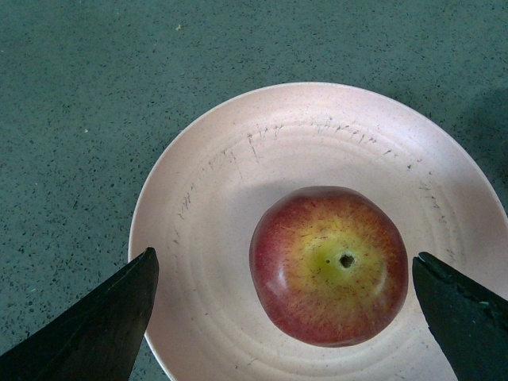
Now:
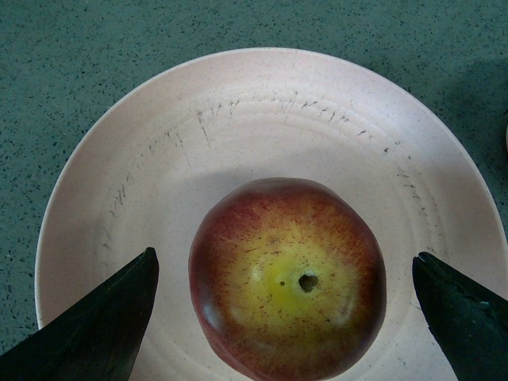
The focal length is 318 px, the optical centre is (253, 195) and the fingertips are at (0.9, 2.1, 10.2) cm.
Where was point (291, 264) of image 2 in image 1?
[335, 246]
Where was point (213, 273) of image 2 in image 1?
[277, 252]
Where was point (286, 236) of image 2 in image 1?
[331, 226]
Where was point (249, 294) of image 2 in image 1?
[304, 267]
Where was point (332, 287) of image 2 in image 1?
[366, 264]
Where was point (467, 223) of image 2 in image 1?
[482, 229]
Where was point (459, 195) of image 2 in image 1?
[474, 205]
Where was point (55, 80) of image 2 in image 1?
[131, 109]
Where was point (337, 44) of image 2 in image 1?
[365, 76]
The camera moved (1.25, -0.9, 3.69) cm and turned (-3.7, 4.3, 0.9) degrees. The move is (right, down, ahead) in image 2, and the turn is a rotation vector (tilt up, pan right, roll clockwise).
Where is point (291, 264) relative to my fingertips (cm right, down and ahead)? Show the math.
In image 1: (335, 246)
Lens distortion: small
With the camera's turn undone = (335, 246) rotated by (3.7, -4.3, -0.9) degrees = (310, 223)
Parallax in y = 223 - 264 = -41 px
Pixels from centre = 223 - 195 = 28 px
Depth = (focal length × move down - pixels from centre × move ahead) / parallax = (318 × (-0.9) - 28 × 3.69) / (-41) = (-286.2 - 103.32) / (-41) = -389.52 / (-41) = 9.5 cm
Right of the camera = (x - centre x) × depth / focal length = (291 - 253) × 9.5 / 318 = 1.1 cm
Down from the camera = (y - centre y) × depth / focal length = (264 - 195) × 9.5 / 318 = 2.1 cm
Offset = (right, down, depth) - fingertips = (1.1, 2.1, 9.5) - (0.9, 2.1, 10.2) = (0.2, 0.0, -0.7) cm
Is that point where the fingertips would close? yes
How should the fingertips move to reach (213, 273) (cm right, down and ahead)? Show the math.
In image 1: (277, 252)
Lens distortion: small
With the camera's turn undone = (277, 252) rotated by (3.7, -4.3, -0.9) degrees = (254, 231)
Parallax in y = 231 - 273 = -42 px
Pixels from centre = 231 - 195 = 36 px
Depth = (focal length × move down - pixels from centre × move ahead) / parallax = (318 × (-0.9) - 36 × 3.69) / (-42) = (-286.2 - 132.84) / (-42) = -419.04 / (-42) = 10.0 cm
Right of the camera = (x - centre x) × depth / focal length = (213 - 253) × 10.0 / 318 = -1.3 cm
Down from the camera = (y - centre y) × depth / focal length = (273 - 195) × 10.0 / 318 = 2.5 cm
Offset = (right, down, depth) - fingertips = (-1.3, 2.5, 10.0) - (0.9, 2.1, 10.2) = (-2.2, 0.4, -0.2) cm
Is that point where the fingertips would close? maybe
